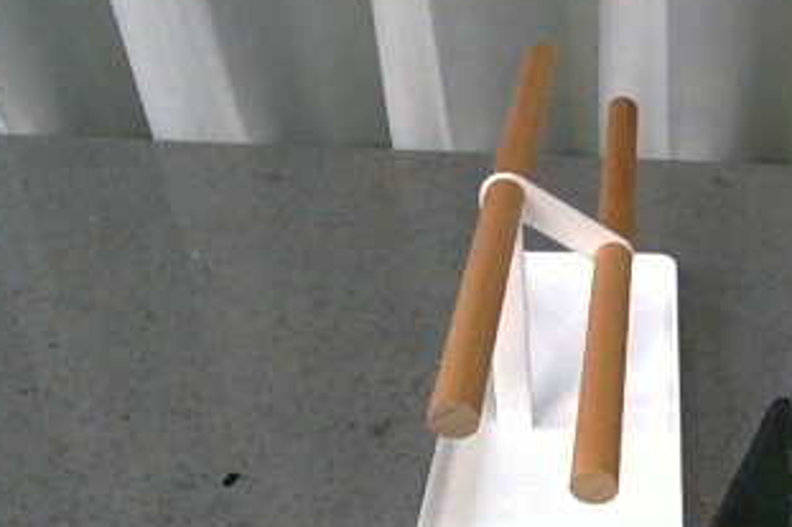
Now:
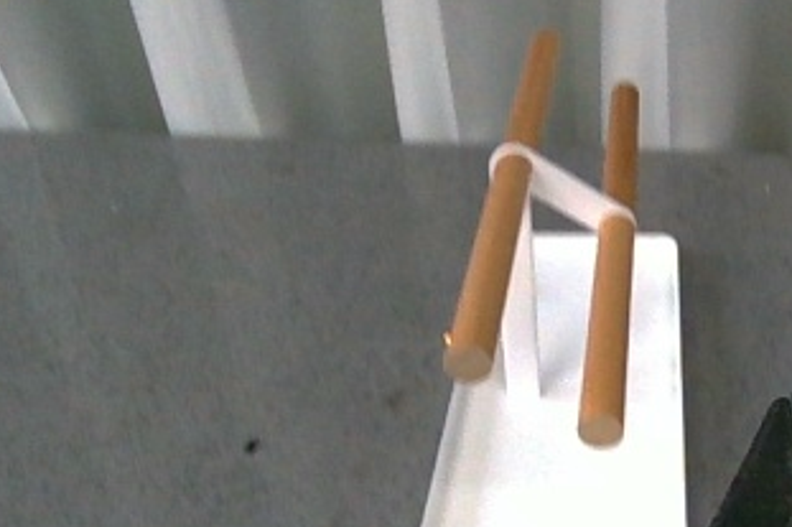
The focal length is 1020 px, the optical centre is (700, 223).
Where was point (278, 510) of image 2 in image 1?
out of view
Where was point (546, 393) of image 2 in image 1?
[538, 423]
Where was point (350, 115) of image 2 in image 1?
[340, 121]
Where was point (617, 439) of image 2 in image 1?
[611, 495]
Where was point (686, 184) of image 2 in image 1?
[685, 197]
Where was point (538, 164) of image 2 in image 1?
[531, 191]
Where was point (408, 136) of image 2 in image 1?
[399, 144]
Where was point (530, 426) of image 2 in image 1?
[522, 460]
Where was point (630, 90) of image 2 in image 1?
[628, 104]
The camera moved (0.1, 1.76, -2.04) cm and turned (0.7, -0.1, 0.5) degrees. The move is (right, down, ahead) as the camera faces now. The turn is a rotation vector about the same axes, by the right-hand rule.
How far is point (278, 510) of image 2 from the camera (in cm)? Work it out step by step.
Match in image 1: out of view, so can't triangulate
Estimated depth ≈ 43.4 cm
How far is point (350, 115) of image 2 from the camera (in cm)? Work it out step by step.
Match in image 1: (340, 121)
Lens distortion: small
Without the rotation = (340, 121) rotated by (-0.7, 0.1, -0.5) degrees = (342, 137)
Shift in y = 137 − 115 = 22 px
Pixels from centre = 137 − 223 = -86 px
Depth = (focal length × move down − pixels from centre × move ahead) / shift = (1020 × 1.76 − (-86) × (-2.04)) / 22 = (1795.2 − 175.44) / 22 = 1619.76 / 22 = 73.6 cm
